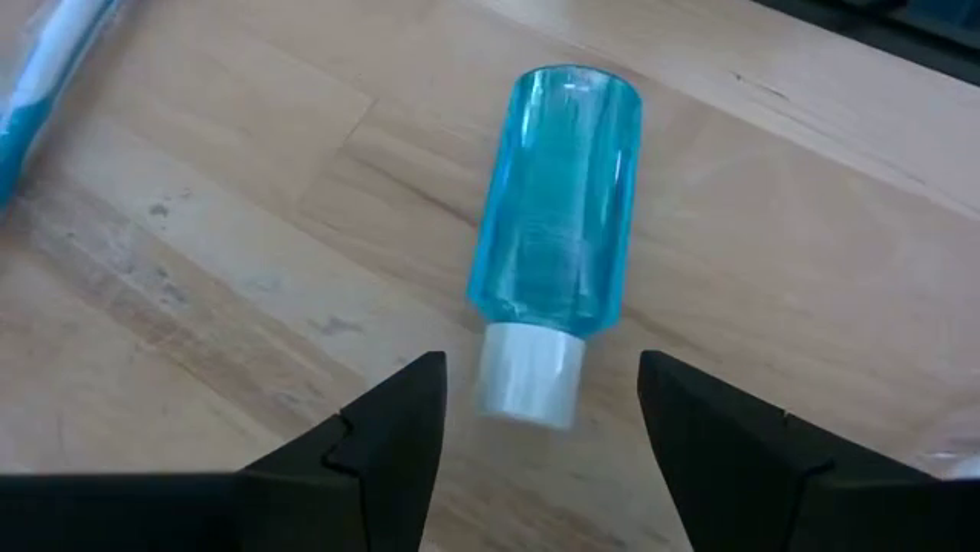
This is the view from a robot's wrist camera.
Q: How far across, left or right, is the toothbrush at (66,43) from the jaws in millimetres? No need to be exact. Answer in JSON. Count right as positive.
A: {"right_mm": -146}
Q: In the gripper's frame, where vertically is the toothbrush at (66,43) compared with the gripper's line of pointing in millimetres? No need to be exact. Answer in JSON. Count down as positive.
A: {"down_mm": -73}
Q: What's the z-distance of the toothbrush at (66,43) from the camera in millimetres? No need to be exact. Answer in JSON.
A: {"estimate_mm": 156}
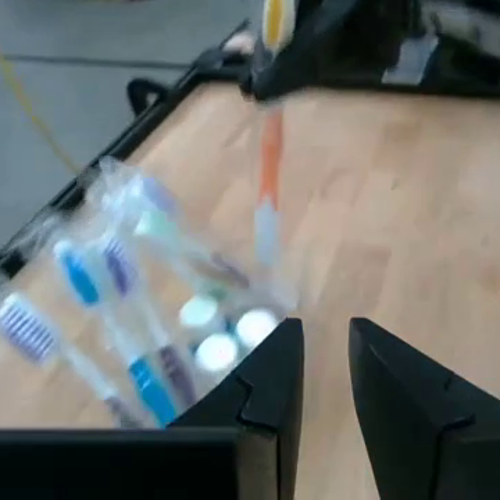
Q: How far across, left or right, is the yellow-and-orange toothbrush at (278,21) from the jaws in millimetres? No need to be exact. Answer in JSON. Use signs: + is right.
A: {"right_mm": -11}
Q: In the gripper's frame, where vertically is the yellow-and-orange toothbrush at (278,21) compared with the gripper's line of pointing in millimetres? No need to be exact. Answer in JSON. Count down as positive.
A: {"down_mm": -84}
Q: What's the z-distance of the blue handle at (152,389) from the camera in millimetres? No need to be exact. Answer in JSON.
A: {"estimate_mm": 223}
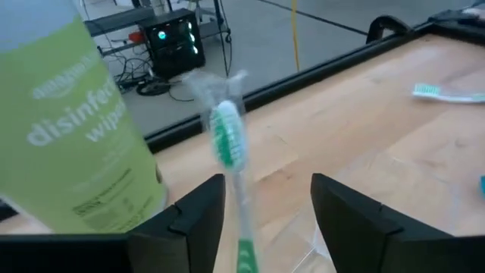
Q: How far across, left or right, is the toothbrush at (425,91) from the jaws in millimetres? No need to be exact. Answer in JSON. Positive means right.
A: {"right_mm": 238}
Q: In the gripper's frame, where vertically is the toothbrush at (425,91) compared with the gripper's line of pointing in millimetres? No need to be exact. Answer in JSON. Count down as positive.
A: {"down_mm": -3}
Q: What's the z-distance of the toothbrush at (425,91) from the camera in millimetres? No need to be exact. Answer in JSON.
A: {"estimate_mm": 335}
